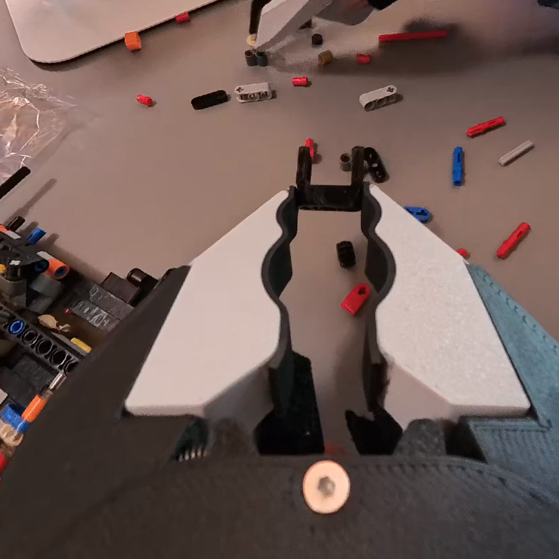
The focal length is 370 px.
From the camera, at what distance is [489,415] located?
0.202ft

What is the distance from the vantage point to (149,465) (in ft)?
0.205

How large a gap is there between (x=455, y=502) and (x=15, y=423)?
167 millimetres

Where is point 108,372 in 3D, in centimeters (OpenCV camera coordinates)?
(-3.0, 1.6, 7.6)

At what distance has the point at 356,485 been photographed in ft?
0.173

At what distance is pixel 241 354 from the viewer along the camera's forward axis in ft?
0.248

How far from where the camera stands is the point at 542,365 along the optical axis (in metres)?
0.066

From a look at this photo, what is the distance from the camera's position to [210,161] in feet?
0.737

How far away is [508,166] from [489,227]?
0.139ft

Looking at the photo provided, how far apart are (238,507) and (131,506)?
14 millimetres

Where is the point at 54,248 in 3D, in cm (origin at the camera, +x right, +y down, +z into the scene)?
(-12.0, -2.0, 22.1)

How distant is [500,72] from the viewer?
21.1cm

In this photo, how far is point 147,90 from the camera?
0.832ft

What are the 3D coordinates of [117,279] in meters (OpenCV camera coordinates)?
(-0.078, -0.003, 0.197)

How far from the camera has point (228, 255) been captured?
10.0cm
